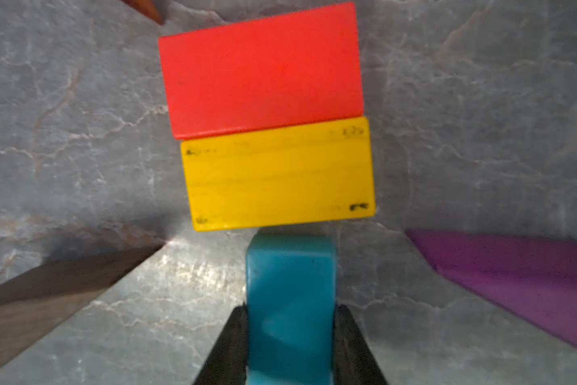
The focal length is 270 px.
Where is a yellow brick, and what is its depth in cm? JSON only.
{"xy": [296, 174], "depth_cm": 8.2}
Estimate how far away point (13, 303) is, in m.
0.085
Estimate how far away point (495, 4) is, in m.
0.084
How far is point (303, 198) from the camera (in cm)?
8.3
